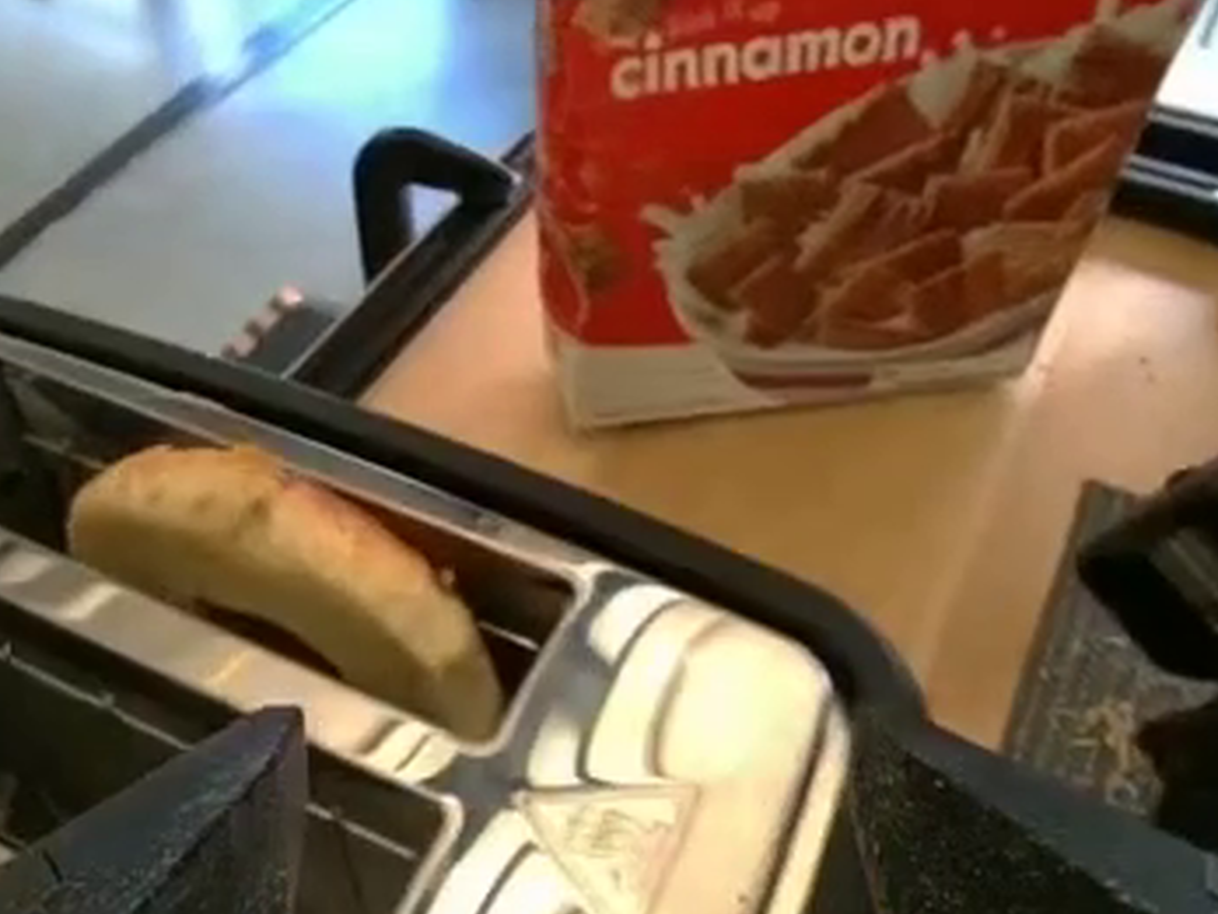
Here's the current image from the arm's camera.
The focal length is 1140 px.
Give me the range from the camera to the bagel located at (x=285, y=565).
19.2 centimeters
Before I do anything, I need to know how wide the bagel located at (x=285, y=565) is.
2.5 centimeters
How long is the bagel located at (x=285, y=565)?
7.8 centimeters
